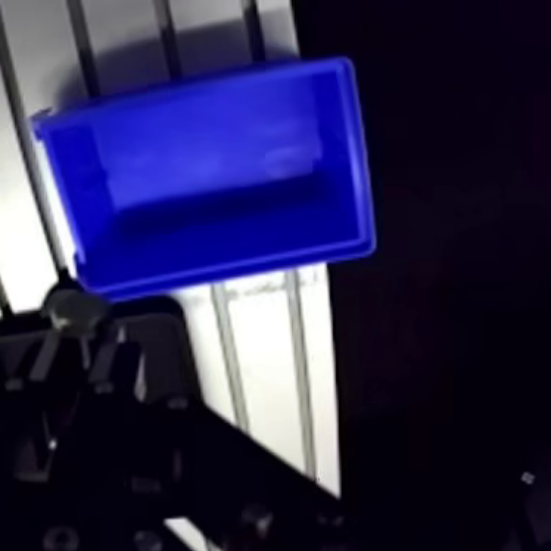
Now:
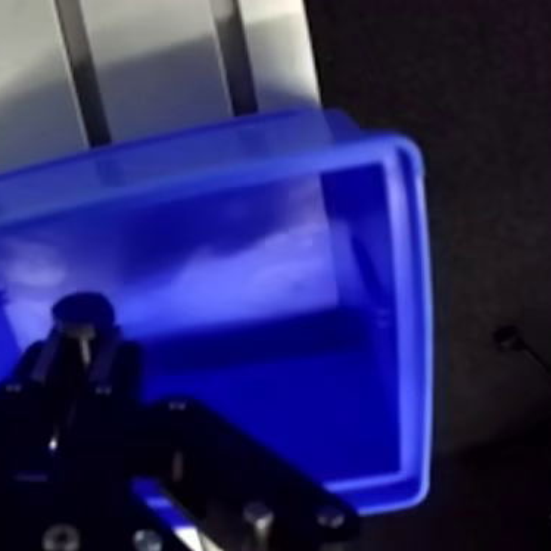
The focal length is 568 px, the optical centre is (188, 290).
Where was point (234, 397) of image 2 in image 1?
[257, 224]
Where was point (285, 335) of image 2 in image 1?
[283, 189]
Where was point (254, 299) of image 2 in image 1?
[264, 167]
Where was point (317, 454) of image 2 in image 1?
[313, 235]
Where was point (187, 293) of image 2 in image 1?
[225, 165]
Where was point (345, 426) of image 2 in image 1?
[326, 223]
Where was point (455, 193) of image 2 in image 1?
[395, 162]
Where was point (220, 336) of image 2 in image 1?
[244, 192]
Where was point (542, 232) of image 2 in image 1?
[476, 194]
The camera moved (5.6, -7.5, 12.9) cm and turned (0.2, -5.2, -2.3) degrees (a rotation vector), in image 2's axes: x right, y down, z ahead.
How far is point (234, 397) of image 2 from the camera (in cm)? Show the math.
In image 1: (257, 224)
Lens distortion: small
Without the rotation = (257, 224) rotated by (-0.2, 5.2, 2.3) degrees = (313, 229)
Parallax in y = 229 - 397 = -168 px
Pixels from centre = 229 - 290 = -61 px
Depth = (focal length * move down - pixels from centre * move ahead) / parallax = (568 * (-7.5) - (-61) * 12.9) / (-168) = (-4260 - (-786.9)) / (-168) = -3473.1 / (-168) = 20.7 cm
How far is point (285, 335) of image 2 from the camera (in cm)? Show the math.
In image 1: (283, 189)
Lens distortion: small
Without the rotation = (283, 189) rotated by (-0.2, 5.2, 2.3) degrees = (341, 194)
Parallax in y = 194 - 335 = -141 px
Pixels from centre = 194 - 290 = -96 px
Depth = (focal length * move down - pixels from centre * move ahead) / parallax = (568 * (-7.5) - (-96) * 12.9) / (-141) = (-4260 - (-1238.4)) / (-141) = -3021.6 / (-141) = 21.4 cm
